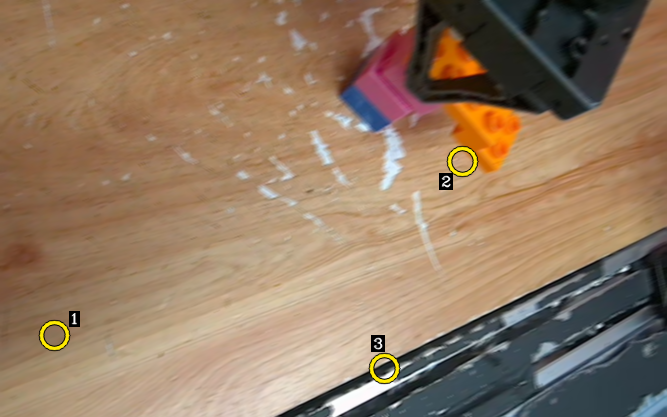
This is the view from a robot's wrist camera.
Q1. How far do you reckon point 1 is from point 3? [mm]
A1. Roughly 184 mm

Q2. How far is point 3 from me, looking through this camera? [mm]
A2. Roughly 304 mm

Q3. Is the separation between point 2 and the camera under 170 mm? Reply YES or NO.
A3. NO

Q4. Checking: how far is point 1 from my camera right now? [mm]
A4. Roughly 226 mm

